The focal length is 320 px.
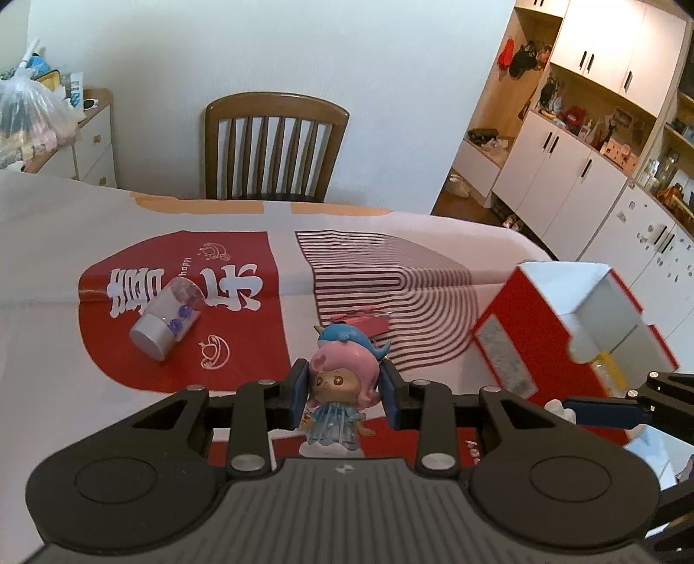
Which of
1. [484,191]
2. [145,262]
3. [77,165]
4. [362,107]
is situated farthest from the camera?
[484,191]

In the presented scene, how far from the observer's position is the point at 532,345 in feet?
0.885

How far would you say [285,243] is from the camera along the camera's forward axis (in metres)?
0.386

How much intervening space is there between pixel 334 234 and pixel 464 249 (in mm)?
209

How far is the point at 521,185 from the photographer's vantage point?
2102mm

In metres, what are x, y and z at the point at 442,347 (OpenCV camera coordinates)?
(0.104, 0.061, 0.327)

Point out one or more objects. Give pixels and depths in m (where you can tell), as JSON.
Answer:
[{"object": "counter", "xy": [52, 243]}, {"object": "pink-haired figurine", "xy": [341, 391], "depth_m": 0.129}]

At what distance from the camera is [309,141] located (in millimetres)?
985

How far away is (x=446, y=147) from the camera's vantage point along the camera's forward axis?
116.3 centimetres

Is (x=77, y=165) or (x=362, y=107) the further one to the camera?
(x=362, y=107)

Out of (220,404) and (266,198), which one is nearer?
(220,404)

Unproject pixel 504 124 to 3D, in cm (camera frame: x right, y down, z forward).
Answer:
(147.4, -150.9, 243.1)

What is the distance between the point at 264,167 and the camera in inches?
39.72

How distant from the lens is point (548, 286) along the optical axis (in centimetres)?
34.7

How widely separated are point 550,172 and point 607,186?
47.6 centimetres

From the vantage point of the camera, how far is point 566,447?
55 mm

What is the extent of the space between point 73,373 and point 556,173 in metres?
2.487
